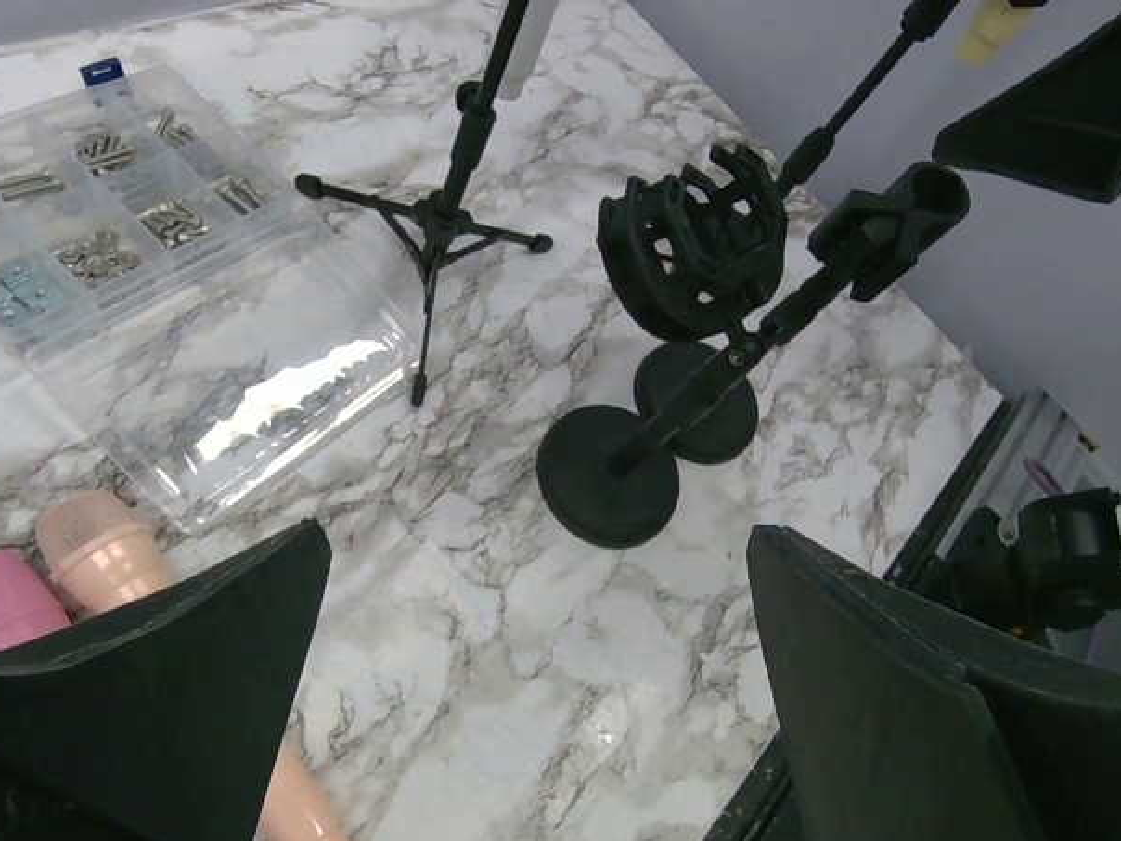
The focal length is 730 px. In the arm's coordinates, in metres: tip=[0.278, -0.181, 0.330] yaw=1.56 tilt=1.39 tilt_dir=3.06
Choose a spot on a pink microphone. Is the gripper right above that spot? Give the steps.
Pink microphone: at (17, 611)
Spot straight below the gripper: (362, 741)
Error right in the image ≈ -0.168 m
Error up in the image ≈ 0.042 m
Image right, in the arm's axes = (cos(yaw), sin(yaw)) = (cos(1.56), sin(1.56)) = (0.011, 1.000)
Image up, in the arm's axes = (-sin(yaw), cos(yaw)) = (-1.000, 0.011)
Move = error right × image right + error up × image up = -0.168 × (0.011, 1.000) + 0.042 × (-1.000, 0.011) = (-0.044, -0.168) m
Goal = tip + move = (0.278, -0.181) + (-0.044, -0.168) = (0.234, -0.349) m
Length of the move = √((-0.044)² + (-0.168)²) = 0.174 m
Lined up (within 0.02 m)? 0.174 ≥ 0.02, so no
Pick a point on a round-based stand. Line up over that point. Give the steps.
Round-based stand: at (607, 509)
Spot straight below the gripper: (362, 741)
Error right in the image ≈ 0.143 m
Error up in the image ≈ 0.157 m
Image right, in the arm's axes = (cos(yaw), sin(yaw)) = (cos(1.56), sin(1.56)) = (0.011, 1.000)
Image up, in the arm's axes = (-sin(yaw), cos(yaw)) = (-1.000, 0.011)
Move = error right × image right + error up × image up = 0.143 × (0.011, 1.000) + 0.157 × (-1.000, 0.011) = (-0.155, 0.145) m
Goal = tip + move = (0.278, -0.181) + (-0.155, 0.145) = (0.123, -0.036) m
Length of the move = √((-0.155)² + 0.145²) = 0.212 m
Lined up before moving (within 0.02 m)? 0.212 ≥ 0.02, so no
